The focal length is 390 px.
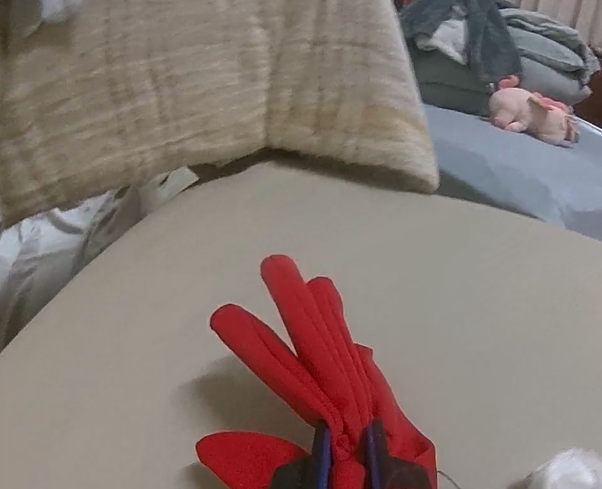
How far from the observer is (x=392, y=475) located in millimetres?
83

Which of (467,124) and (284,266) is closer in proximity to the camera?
(284,266)

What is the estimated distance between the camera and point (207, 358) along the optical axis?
198 mm

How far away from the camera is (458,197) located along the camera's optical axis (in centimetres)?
68.0

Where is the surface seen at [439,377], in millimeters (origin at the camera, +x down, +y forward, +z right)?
(70, 190, 74)

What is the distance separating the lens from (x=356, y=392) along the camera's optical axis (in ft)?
0.398

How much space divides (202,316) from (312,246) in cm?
10.3

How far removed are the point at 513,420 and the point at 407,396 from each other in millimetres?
60

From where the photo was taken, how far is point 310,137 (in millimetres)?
393

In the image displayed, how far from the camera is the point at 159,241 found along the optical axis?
296 millimetres

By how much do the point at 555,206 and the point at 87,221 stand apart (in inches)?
57.06

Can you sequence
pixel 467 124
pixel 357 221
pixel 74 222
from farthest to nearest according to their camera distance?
pixel 74 222 → pixel 467 124 → pixel 357 221

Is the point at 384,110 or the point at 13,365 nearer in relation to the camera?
the point at 13,365

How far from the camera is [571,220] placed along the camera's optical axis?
1.959 feet

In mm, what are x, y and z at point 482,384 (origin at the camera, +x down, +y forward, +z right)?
(74, 186, 99)

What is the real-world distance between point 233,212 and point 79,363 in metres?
0.184

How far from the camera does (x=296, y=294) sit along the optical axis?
14.2 centimetres

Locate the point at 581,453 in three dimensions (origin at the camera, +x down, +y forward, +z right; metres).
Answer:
(0.103, 0.142, 0.147)

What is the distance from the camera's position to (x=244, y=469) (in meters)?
0.115

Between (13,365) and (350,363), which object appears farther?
(13,365)

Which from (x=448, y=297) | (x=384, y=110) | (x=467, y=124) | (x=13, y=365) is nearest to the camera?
(x=13, y=365)

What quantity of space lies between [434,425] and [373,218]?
20.3 centimetres

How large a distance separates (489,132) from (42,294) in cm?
135.9
